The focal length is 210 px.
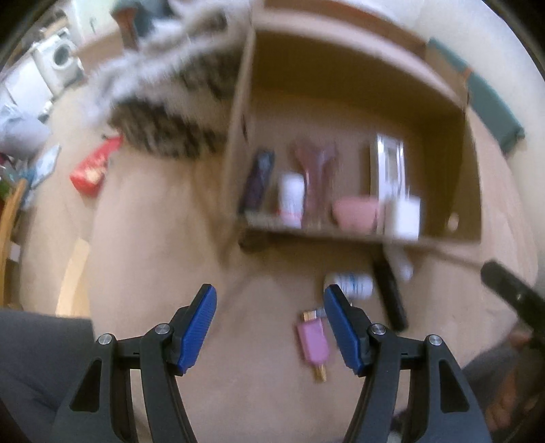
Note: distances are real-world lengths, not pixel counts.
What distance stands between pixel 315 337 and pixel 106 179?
1.014ft

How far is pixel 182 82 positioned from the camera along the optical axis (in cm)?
17.4

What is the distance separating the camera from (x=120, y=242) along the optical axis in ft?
0.608

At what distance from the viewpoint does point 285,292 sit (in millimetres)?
191

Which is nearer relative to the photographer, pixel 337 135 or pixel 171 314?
pixel 171 314

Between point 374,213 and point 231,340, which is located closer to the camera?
point 231,340

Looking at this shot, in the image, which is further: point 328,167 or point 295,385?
point 328,167

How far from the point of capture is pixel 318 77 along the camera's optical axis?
184mm

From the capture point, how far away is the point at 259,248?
0.661 feet

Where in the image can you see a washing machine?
(60, 56)

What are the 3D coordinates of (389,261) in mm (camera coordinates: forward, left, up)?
(202, -132, -32)

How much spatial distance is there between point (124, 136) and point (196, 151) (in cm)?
11.2

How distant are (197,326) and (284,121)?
226mm

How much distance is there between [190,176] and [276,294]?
0.156 m

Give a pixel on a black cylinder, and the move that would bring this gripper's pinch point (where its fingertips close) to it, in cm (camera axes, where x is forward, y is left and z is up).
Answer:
(390, 296), offset (6.6, -13.3, -3.7)

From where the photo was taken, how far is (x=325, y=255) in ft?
0.682

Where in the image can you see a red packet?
(94, 170)

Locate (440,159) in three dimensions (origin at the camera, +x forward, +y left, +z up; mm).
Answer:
(212, -242, 103)

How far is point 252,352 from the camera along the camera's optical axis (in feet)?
0.551

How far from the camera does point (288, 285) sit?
0.635 feet
